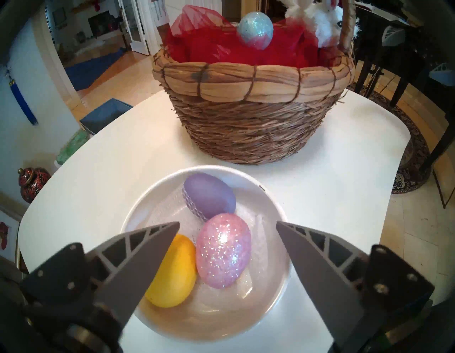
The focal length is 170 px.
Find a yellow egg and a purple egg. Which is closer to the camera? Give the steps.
Yellow egg: pixel (173, 273), depth ~ 11.4 cm
Purple egg: pixel (209, 193), depth ~ 15.1 cm
Comparison: 11.4 < 15.1
Closer: yellow egg
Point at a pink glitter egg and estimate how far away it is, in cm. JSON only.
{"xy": [223, 250], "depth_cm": 11.9}
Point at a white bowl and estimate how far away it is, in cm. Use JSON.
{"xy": [258, 317], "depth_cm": 9.8}
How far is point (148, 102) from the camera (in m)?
0.339
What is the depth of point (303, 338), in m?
0.124
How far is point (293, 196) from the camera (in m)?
0.206
